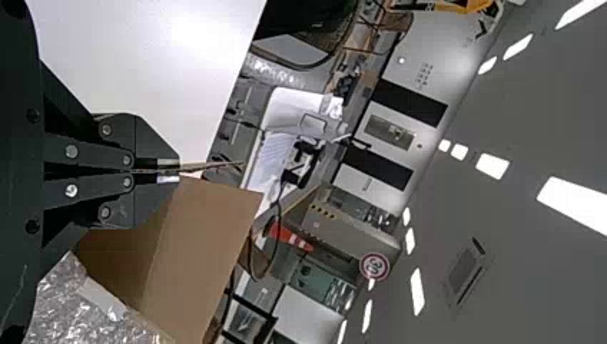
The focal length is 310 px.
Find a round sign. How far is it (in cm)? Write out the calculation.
Pixel: (374, 265)
Edge pixels: (359, 264), (388, 268)
Size in pixels = √((388 − 359)² + (268 − 264)²) = 29 px
True size ≈ 43.8 cm
Depth = focal length × true size / size in pixels = 310 × 43.8 / 29 = 468.2 cm
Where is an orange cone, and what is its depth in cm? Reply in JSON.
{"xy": [291, 235], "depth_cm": 494.1}
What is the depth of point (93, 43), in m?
0.277
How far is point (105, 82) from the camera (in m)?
0.304
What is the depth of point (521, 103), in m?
4.810
